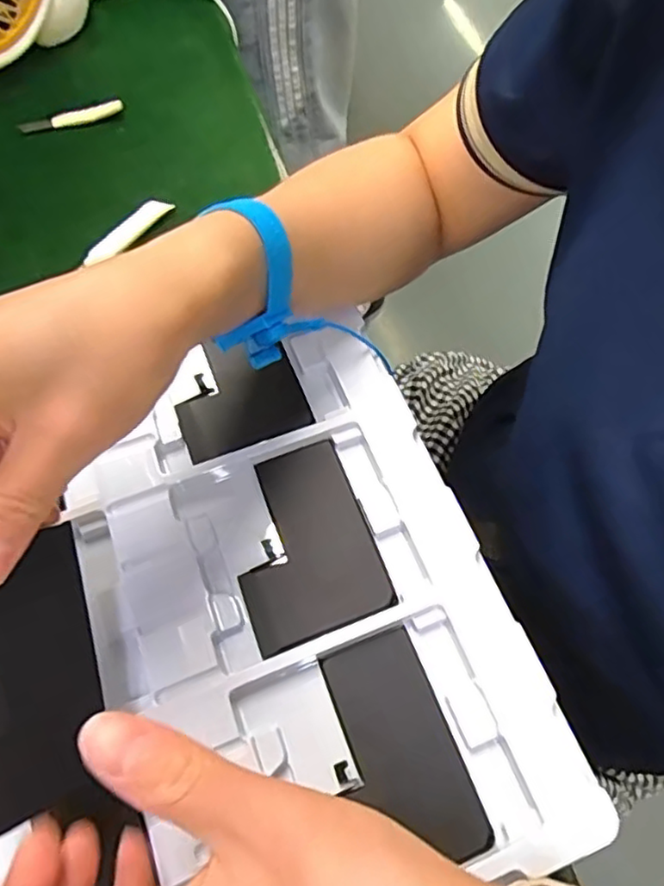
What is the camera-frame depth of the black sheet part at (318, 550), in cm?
30.7
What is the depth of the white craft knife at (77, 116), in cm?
55.1
